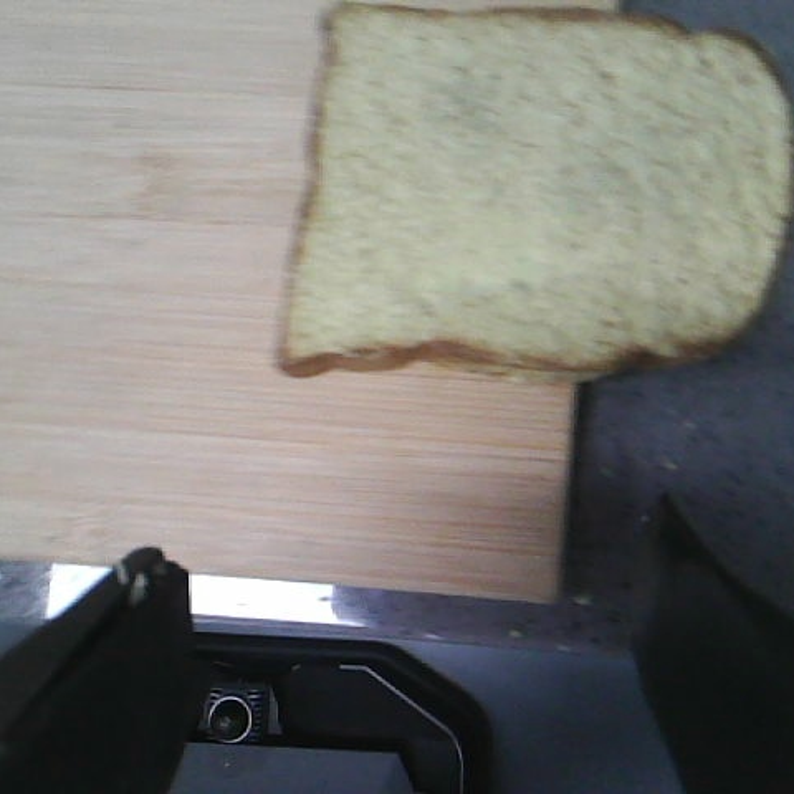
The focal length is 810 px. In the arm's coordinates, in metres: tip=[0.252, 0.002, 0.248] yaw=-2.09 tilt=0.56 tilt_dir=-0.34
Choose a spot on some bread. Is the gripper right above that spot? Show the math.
Bread: pixel (551, 191)
Spot straight below the gripper: (458, 566)
Offset right in the picture ≈ 0.032 m
Offset up in the picture ≈ 0.107 m
Picture right, in the arm's axes = (cos(yaw), sin(yaw)) = (cos(-2.09), sin(-2.09)) = (-0.496, -0.868)
Picture up, in the arm's axes = (-sin(yaw), cos(yaw)) = (0.868, -0.496)
Move = offset right × picture right + offset up × picture up = 0.032 × (-0.496, -0.868) + 0.107 × (0.868, -0.496) = (0.077, -0.081) m
Goal = tip + move = (0.252, 0.002) + (0.077, -0.081) = (0.329, -0.079) m
Length of the move = √(0.077² + (-0.081)²) = 0.112 m
Lined up (within 0.02 m)? 0.112 ≥ 0.02, so no
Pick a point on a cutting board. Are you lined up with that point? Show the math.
Cutting board: pixel (88, 166)
Spot straight below the gripper: (458, 566)
Offset right in the picture ≈ -0.120 m
Offset up in the picture ≈ 0.134 m
Picture right, in the arm's axes = (cos(yaw), sin(yaw)) = (cos(-2.09), sin(-2.09)) = (-0.496, -0.868)
Picture up, in the arm's axes = (-sin(yaw), cos(yaw)) = (0.868, -0.496)
Move = offset right × picture right + offset up × picture up = -0.120 × (-0.496, -0.868) + 0.134 × (0.868, -0.496) = (0.176, 0.038) m
Goal = tip + move = (0.252, 0.002) + (0.176, 0.038) = (0.428, 0.040) m
Length of the move = √(0.176² + 0.038²) = 0.180 m
Lined up (within 0.02 m)? 0.180 ≥ 0.02, so no
